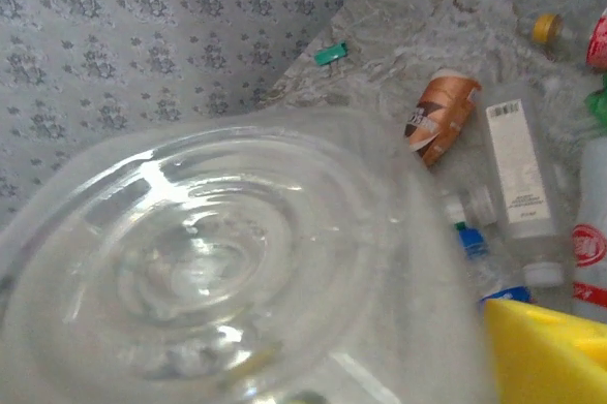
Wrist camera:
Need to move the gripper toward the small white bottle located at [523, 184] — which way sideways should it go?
Right.
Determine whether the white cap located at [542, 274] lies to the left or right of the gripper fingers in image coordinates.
Right.
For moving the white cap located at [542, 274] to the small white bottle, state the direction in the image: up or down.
Up.
